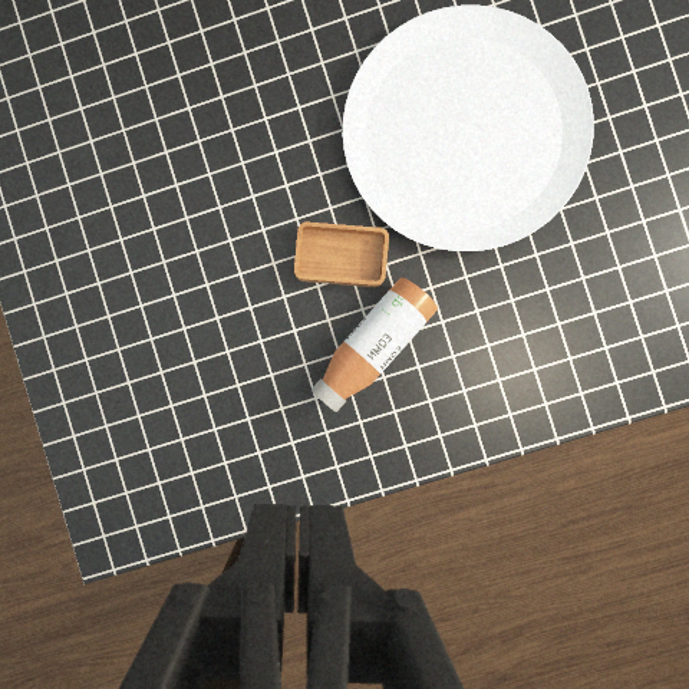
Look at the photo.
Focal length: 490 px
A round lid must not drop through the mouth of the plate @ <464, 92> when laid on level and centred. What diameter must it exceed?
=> 216 mm
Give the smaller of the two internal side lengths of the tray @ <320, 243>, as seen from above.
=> 44 mm
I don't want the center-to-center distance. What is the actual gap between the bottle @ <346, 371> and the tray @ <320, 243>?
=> 9 mm
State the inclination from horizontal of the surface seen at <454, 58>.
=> 0°
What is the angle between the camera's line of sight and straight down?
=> 2°
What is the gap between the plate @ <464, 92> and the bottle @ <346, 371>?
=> 36 mm
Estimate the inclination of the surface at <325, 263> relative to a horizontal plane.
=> 0°
